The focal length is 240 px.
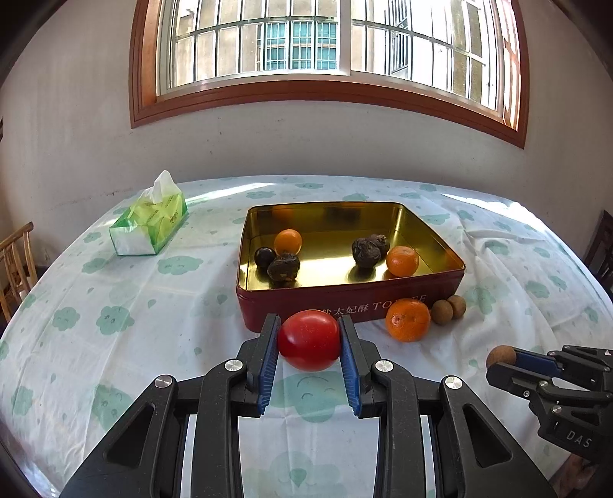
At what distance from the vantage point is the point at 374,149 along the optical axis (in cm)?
66.5

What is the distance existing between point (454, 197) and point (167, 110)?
3.070 ft

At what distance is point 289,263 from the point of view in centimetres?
25.0

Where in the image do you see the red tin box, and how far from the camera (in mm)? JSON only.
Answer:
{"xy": [345, 303], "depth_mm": 199}

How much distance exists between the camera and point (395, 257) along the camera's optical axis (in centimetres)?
26.4

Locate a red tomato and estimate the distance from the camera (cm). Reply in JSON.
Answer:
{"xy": [309, 340], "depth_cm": 10.0}

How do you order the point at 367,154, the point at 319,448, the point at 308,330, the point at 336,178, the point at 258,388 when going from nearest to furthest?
the point at 258,388
the point at 308,330
the point at 319,448
the point at 336,178
the point at 367,154

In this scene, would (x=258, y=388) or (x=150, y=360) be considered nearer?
(x=258, y=388)

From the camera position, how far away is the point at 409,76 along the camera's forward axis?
26.32 inches

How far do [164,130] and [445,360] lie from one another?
923 millimetres

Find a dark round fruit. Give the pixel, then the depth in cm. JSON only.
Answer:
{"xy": [264, 258], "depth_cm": 27.2}

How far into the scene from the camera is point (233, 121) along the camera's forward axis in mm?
616

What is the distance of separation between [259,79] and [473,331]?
2.745 feet

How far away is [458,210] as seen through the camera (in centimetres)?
46.8

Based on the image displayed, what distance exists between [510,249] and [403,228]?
25.6 centimetres

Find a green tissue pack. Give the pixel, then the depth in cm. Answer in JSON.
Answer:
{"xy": [151, 224], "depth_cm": 28.8}

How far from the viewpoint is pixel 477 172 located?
67.3cm

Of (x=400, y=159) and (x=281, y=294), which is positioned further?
(x=400, y=159)

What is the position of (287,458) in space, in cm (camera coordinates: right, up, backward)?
(-1.4, -13.4, -11.6)

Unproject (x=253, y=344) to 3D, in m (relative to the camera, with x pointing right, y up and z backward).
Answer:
(-0.023, -0.036, -0.094)

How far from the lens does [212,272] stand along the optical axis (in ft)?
0.90

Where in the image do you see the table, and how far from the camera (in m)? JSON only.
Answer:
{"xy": [115, 307], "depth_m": 0.213}
